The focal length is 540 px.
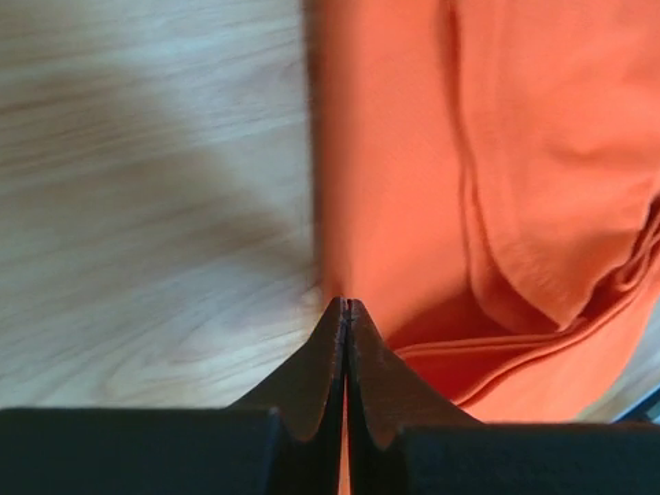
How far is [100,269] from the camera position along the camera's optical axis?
114 millimetres

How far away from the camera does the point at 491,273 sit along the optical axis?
197 mm

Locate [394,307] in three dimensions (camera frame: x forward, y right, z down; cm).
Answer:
(17.8, 2.1, 2.0)

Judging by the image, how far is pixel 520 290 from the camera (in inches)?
8.06

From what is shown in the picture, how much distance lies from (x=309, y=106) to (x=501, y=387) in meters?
0.139

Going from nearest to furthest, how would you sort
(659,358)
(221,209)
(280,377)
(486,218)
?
1. (280,377)
2. (221,209)
3. (486,218)
4. (659,358)

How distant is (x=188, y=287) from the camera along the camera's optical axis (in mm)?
130

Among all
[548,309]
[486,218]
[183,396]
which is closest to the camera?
[183,396]

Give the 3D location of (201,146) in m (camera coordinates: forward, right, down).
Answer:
(0.110, -0.026, -0.021)

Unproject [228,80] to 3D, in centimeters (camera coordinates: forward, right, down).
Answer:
(10.5, -2.0, -3.3)

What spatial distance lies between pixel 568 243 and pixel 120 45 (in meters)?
0.180

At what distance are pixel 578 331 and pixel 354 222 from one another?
127 mm

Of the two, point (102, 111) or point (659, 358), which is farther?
point (659, 358)

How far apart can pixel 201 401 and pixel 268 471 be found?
134mm

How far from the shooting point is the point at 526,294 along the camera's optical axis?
20.7 cm

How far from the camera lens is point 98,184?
10.3 cm

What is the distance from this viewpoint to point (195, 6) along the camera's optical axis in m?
0.093

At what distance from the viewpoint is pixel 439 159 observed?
0.151m

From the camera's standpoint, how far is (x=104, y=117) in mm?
96

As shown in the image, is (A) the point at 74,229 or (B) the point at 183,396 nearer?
(A) the point at 74,229

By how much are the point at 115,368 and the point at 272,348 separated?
1.80 inches

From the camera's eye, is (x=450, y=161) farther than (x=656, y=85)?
No
